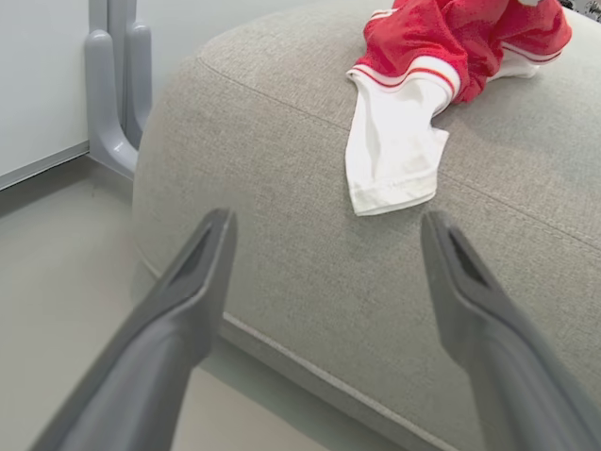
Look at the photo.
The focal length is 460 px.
farthest of point <321, 309> and point <399, 26> = point <321, 309>
the grey post at <117, 63> depth (metres) = 0.645
the seat at <559, 185> distance from viewpoint (metres) = 0.316
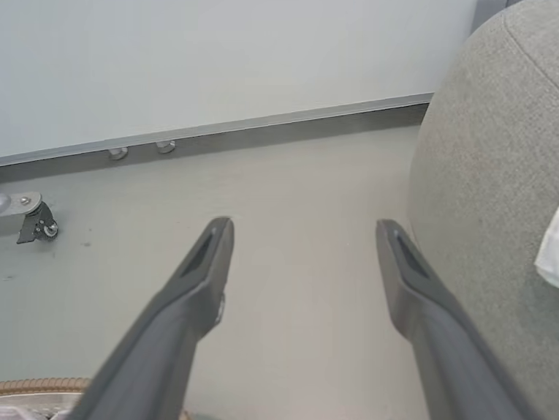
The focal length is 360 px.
farthest of the caster at <37, 219> and point <204, 145> = point <204, 145>
point <263, 279> depth (metres) = 0.516
point <435, 86> distance from viewpoint (metres) = 0.577
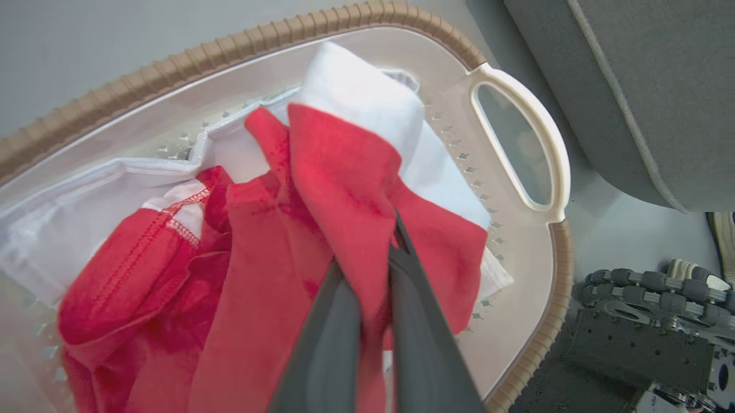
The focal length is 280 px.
farthest of point <126, 306> and point <225, 29> = point <225, 29>
point <63, 130> depth (metres) = 0.103
point <602, 195> distance from viewpoint (metres) = 0.464
